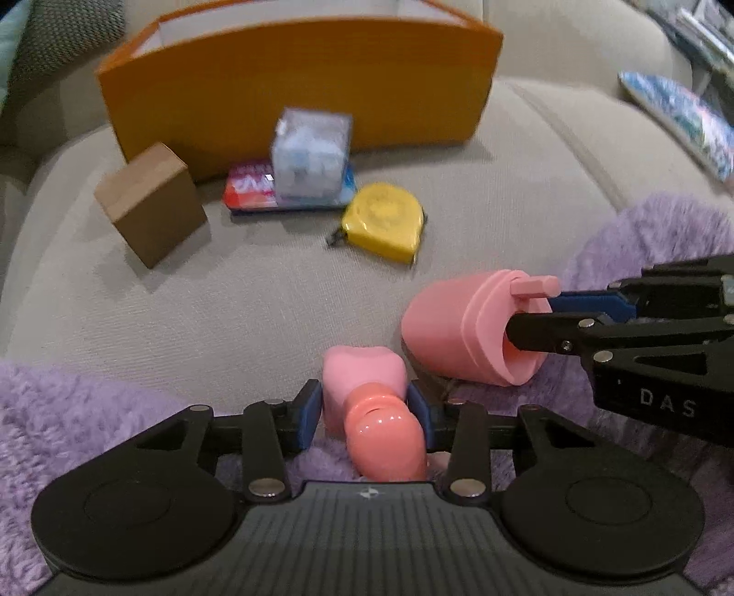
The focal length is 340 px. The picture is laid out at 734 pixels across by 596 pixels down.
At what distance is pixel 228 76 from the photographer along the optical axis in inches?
6.75

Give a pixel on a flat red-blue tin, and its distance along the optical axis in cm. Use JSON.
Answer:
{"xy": [248, 188], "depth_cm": 22.5}

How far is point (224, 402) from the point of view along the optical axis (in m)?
0.18

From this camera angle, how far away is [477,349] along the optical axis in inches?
5.70

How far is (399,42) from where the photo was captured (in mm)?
185

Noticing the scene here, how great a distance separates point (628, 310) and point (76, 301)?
34.8 cm

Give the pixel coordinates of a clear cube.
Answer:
(312, 158)

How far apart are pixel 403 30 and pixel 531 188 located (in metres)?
0.19

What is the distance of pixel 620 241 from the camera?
0.20 meters

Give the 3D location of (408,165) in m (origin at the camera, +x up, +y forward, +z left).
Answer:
(0.120, 0.277, -0.033)

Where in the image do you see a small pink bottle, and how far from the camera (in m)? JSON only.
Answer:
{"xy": [367, 390], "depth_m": 0.123}

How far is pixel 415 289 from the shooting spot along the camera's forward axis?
0.733ft

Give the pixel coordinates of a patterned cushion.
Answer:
[679,115]

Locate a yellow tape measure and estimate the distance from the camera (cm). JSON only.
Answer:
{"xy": [383, 223], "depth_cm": 22.2}

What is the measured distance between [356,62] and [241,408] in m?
0.23

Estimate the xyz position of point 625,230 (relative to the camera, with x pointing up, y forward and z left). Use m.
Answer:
(0.055, 0.200, -0.191)

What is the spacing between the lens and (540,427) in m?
0.08

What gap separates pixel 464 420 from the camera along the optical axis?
0.09 metres

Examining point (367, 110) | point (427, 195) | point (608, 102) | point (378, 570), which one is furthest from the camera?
point (608, 102)

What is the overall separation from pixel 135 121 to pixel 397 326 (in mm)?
229

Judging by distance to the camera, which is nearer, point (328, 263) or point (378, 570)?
point (378, 570)

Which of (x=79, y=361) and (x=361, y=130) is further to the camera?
(x=361, y=130)

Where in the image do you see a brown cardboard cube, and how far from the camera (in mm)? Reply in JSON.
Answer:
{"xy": [152, 209], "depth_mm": 176}
